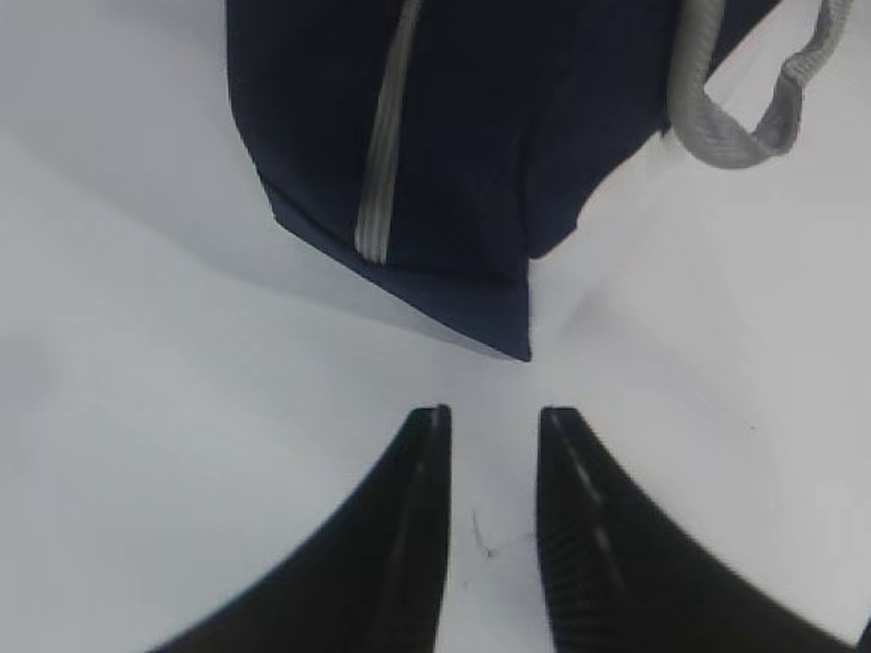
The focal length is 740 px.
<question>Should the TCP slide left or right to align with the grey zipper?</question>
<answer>Left.</answer>
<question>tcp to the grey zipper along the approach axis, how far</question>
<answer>Approximately 6.9 inches.</answer>
